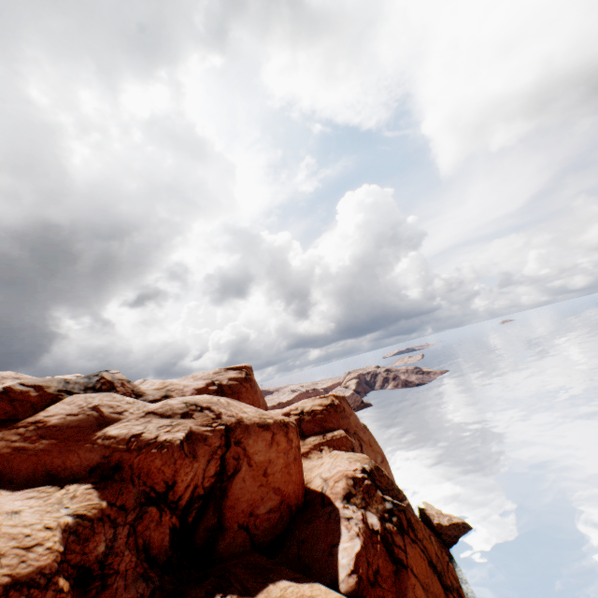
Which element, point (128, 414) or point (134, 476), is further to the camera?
point (128, 414)

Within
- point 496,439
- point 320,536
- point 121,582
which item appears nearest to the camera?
point 121,582

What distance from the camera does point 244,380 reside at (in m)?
36.2

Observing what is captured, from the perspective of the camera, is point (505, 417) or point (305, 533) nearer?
point (305, 533)

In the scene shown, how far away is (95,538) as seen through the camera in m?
15.8

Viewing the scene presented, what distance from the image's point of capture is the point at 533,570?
30.8 m

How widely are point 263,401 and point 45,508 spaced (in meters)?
26.2

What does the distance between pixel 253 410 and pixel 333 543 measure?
497 inches

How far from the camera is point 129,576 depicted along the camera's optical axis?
15805 mm

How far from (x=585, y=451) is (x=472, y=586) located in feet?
112

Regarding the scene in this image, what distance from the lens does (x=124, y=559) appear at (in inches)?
637

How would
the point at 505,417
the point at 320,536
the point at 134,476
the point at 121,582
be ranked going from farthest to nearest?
the point at 505,417, the point at 320,536, the point at 134,476, the point at 121,582

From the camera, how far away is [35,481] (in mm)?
18297

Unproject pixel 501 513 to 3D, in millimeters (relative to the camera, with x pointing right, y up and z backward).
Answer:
(27189, -28822, -40188)

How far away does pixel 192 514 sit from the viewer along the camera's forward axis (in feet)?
66.6

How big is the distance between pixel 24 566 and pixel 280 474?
17.6 m

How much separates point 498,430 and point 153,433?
237 feet

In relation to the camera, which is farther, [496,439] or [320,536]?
[496,439]

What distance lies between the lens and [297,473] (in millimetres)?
27734

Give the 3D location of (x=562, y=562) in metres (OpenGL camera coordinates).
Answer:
(27.01, -27.11, -30.70)

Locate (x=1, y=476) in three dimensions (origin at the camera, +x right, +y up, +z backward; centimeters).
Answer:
(-1799, -1071, -1808)

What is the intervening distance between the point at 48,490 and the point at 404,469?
198 feet

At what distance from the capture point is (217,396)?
103ft
